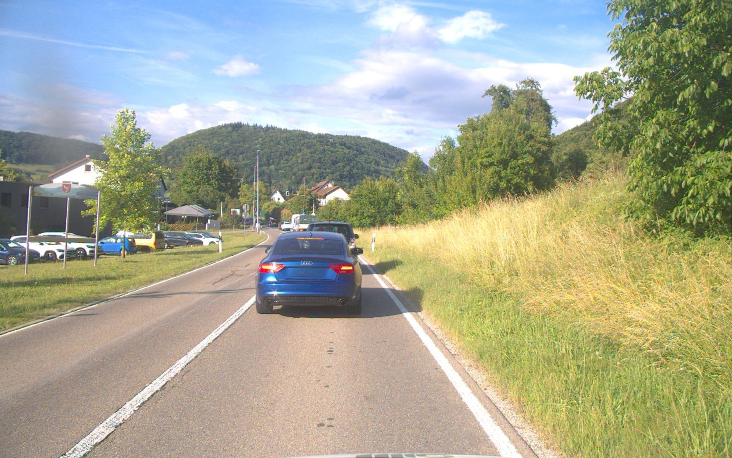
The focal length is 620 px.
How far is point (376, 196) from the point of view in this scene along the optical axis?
72.3m

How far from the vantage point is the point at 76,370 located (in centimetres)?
639

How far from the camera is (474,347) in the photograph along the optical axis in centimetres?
751

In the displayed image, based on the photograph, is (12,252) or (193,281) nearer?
(193,281)

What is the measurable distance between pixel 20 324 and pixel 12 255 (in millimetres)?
30670

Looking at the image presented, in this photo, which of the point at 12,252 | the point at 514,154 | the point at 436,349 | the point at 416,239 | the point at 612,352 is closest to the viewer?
the point at 612,352

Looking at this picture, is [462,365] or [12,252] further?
[12,252]

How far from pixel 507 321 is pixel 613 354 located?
217 centimetres

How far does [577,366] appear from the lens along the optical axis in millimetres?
5863

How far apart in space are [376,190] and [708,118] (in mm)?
63075

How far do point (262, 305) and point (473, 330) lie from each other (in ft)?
12.3

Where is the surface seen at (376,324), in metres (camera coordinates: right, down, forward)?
(0.07, 1.47, 9.53)

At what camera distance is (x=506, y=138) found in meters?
40.5

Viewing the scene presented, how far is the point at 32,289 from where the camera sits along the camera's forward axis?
16914 millimetres

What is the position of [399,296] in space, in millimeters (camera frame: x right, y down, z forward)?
(602, 1476, 13371)

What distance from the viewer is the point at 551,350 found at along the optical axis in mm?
6440

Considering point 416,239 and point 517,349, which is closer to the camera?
point 517,349

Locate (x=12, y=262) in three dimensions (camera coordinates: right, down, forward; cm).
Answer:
(-2098, 204, 3587)

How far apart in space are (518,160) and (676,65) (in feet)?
98.5

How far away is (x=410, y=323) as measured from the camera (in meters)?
9.71

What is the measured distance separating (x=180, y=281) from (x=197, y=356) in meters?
9.53

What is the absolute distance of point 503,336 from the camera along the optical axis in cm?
750

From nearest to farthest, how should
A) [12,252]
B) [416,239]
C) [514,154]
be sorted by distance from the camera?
[416,239] → [12,252] → [514,154]
